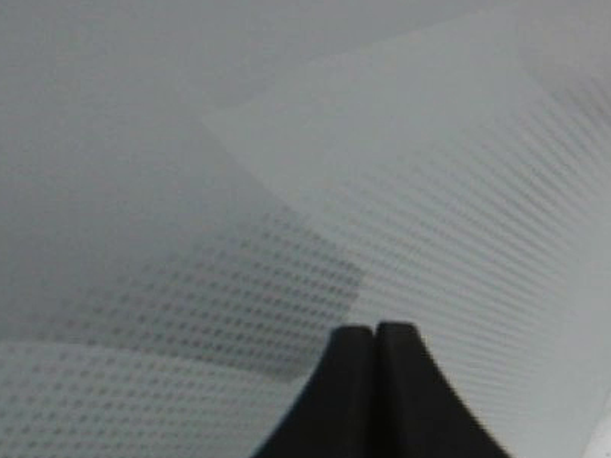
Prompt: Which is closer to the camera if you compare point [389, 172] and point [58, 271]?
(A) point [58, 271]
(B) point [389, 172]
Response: A

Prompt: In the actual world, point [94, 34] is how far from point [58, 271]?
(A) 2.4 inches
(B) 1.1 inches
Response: B

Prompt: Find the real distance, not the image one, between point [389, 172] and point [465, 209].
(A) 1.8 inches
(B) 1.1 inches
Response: B

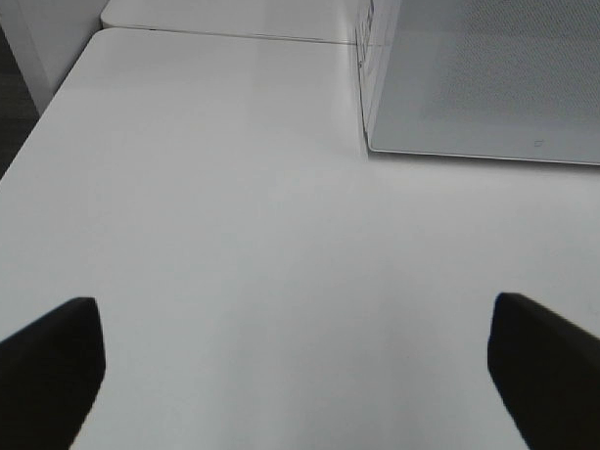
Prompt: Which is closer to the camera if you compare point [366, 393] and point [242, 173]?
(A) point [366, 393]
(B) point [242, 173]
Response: A

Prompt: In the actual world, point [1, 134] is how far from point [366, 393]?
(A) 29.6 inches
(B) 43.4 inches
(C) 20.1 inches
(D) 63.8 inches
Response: D

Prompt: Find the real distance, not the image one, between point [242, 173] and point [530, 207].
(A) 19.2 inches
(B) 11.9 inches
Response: B

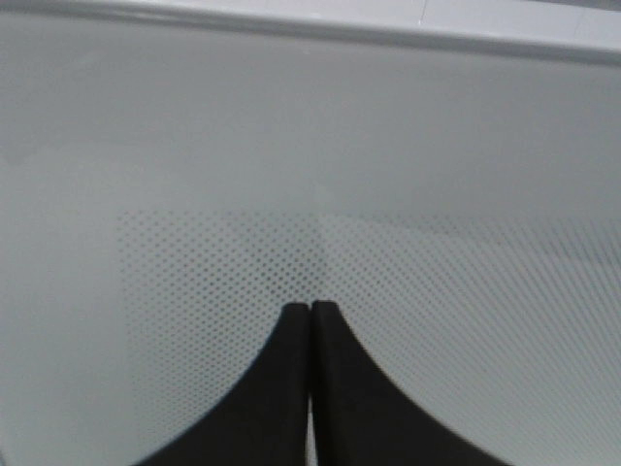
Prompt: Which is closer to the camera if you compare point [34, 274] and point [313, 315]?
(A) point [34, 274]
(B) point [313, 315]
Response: B

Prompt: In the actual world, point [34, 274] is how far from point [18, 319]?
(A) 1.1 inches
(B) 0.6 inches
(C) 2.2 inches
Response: A

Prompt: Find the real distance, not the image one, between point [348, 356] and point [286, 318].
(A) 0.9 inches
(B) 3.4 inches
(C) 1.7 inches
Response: A

